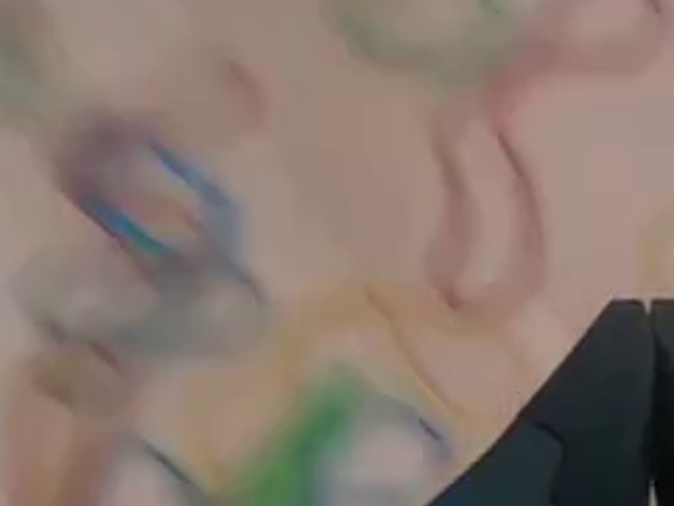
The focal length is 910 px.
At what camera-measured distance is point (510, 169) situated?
309 millimetres

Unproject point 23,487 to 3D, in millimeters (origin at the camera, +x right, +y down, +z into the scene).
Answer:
(-102, 79, 341)

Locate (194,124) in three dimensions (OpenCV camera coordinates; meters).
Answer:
(-0.051, -0.049, 0.358)

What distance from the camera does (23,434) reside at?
0.347m

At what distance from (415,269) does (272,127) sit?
0.263 feet

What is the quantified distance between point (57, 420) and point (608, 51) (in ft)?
0.756

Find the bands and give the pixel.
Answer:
(208, 345)

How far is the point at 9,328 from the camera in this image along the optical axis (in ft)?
1.186

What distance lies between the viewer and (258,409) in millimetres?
318

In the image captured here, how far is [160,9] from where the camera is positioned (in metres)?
0.379

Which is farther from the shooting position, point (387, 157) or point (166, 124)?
point (166, 124)

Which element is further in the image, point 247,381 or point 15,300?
point 15,300

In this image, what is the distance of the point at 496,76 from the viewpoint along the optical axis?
320mm

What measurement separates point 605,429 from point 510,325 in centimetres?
22.6

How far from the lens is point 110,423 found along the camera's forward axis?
33.6 cm

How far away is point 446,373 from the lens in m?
0.298

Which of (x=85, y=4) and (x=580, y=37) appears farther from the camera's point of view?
(x=85, y=4)

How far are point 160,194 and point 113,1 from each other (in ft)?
0.297
